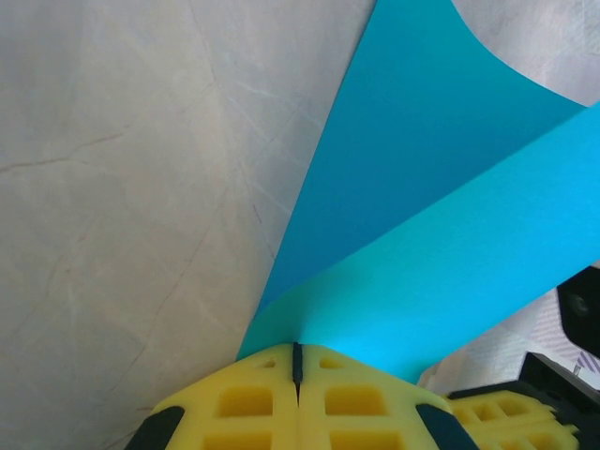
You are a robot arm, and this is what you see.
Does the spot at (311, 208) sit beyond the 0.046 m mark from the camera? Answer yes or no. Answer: Yes.
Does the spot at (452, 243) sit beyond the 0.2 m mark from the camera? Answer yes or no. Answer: No.
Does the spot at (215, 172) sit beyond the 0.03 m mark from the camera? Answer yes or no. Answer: Yes.
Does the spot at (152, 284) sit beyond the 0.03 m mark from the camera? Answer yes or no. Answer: Yes.
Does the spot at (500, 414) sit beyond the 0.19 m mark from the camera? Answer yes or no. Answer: No.
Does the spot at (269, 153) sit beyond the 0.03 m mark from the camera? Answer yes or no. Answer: Yes.
